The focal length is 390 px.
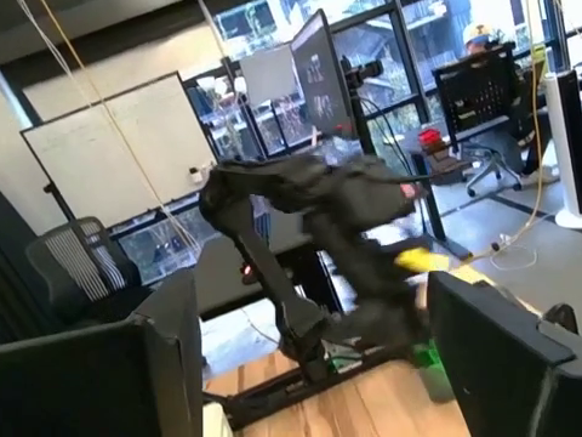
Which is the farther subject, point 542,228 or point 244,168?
point 542,228

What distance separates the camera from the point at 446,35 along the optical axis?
3.430 meters

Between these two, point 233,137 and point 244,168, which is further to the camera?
point 233,137

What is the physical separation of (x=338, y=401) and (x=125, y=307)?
2089mm

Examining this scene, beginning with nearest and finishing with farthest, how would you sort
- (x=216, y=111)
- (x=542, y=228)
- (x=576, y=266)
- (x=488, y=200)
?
(x=576, y=266) → (x=542, y=228) → (x=488, y=200) → (x=216, y=111)

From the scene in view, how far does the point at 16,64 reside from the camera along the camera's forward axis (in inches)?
124.09

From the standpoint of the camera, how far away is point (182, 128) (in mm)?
3091

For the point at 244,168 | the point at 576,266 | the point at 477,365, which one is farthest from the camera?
the point at 576,266

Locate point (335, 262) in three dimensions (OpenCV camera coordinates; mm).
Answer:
(51, 50, 449)

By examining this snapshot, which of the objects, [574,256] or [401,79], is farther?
[401,79]

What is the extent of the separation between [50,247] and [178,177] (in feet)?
3.345

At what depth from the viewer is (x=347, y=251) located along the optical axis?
43.4cm

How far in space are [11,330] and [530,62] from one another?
11.123 ft

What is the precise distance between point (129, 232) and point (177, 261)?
17.33 inches

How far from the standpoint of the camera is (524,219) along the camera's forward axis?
258.5cm

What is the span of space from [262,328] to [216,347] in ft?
1.101

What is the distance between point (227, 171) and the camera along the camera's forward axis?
587mm

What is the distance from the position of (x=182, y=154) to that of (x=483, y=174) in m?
2.483

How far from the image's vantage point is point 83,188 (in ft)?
10.205

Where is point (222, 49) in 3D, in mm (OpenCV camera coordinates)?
(-564, -1408, 3322)

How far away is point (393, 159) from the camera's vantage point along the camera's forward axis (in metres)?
2.861

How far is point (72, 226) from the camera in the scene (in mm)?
2554

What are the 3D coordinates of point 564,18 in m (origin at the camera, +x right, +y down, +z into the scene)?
(2.430, -1.776, 3.302)
